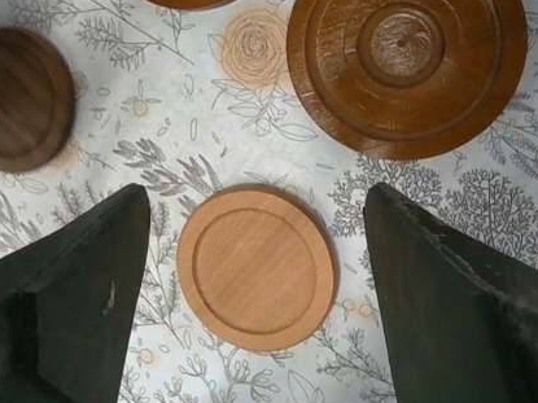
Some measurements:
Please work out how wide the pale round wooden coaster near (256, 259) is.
89 mm wide.
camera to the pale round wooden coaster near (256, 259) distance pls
300 mm.
